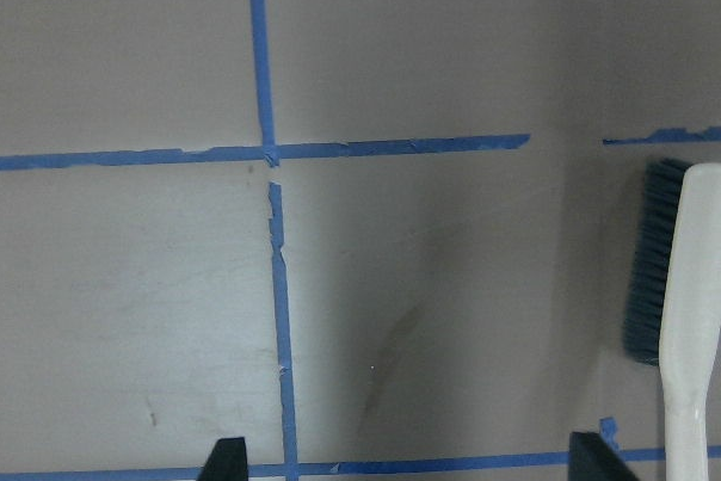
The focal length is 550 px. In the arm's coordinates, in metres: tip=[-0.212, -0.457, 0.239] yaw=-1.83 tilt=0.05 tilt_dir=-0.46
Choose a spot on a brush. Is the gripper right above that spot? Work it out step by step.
Brush: pixel (672, 324)
Going straight down, the gripper lands at: (377, 311)
Gap right in the picture ≈ 0.188 m
Gap up in the picture ≈ -0.004 m
Picture right, in the arm's axes = (cos(yaw), sin(yaw)) = (cos(-1.83), sin(-1.83)) = (-0.256, -0.967)
Picture up, in the arm's axes = (-sin(yaw), cos(yaw)) = (0.967, -0.256)
Move = gap right × picture right + gap up × picture up = 0.188 × (-0.256, -0.967) + (-0.004) × (0.967, -0.256) = (-0.052, -0.181) m
Goal = tip + move = (-0.212, -0.457) + (-0.052, -0.181) = (-0.264, -0.638) m
Length of the move = √((-0.052)² + (-0.181)²) = 0.188 m
Lined up (within 0.02 m)? 0.188 ≥ 0.02, so no
